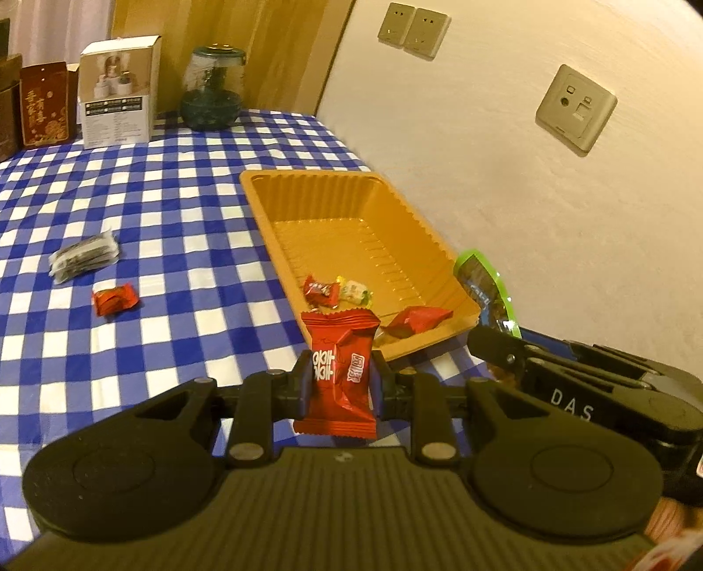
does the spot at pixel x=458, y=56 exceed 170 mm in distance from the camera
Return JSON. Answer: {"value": true}
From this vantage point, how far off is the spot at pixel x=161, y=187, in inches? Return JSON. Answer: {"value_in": 16.2}
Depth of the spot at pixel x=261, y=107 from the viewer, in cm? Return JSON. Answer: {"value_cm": 69.1}
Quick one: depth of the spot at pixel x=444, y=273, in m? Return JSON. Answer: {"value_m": 0.377}
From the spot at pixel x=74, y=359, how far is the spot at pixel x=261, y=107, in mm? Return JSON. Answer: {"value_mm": 677}
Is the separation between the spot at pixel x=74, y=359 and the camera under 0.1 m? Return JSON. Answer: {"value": false}
